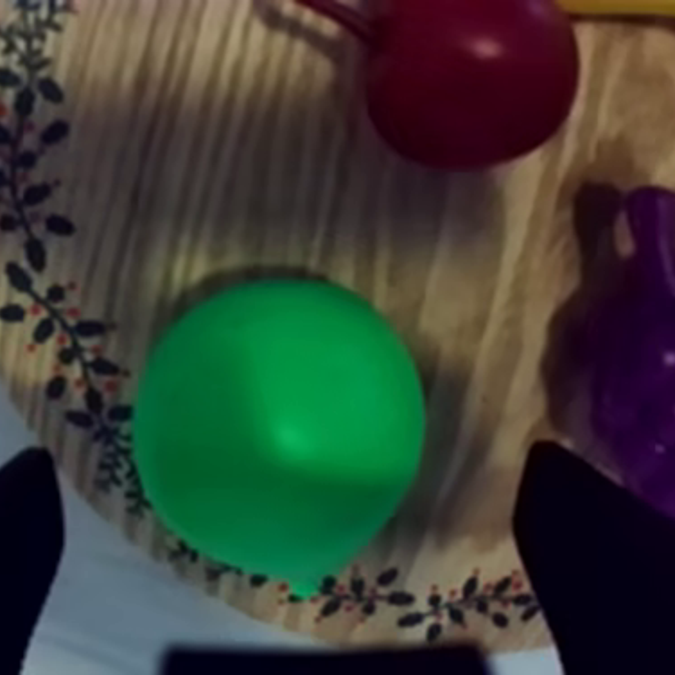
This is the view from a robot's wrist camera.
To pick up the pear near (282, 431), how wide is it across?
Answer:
The width of the pear near (282, 431) is 2.6 inches.
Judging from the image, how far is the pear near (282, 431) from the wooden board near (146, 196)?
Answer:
The actual distance between the pear near (282, 431) and the wooden board near (146, 196) is close to 2.9 inches.
